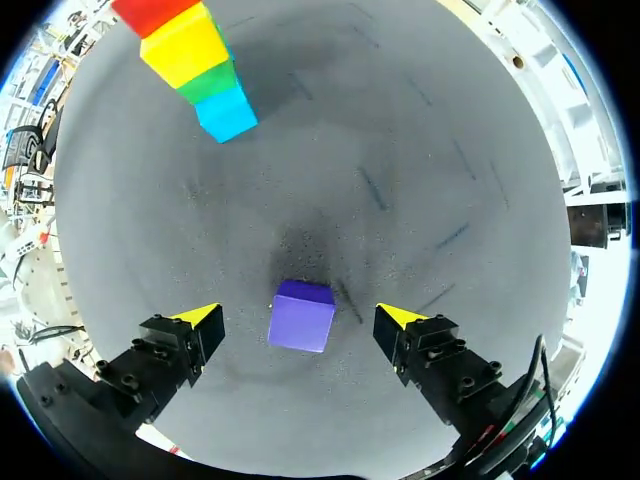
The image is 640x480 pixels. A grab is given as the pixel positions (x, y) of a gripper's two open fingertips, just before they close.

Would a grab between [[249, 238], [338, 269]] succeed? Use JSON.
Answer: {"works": false, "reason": "slips"}

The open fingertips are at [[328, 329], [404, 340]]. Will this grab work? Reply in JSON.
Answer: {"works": false, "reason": "finger_hits_object"}

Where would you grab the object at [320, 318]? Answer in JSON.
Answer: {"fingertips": [[260, 299], [346, 316]]}

